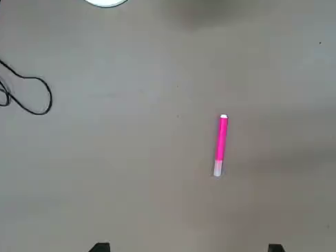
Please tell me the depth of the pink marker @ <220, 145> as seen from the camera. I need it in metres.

0.562

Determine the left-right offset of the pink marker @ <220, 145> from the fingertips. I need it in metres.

right: 0.034

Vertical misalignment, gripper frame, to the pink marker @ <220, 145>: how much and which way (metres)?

up: 0.032

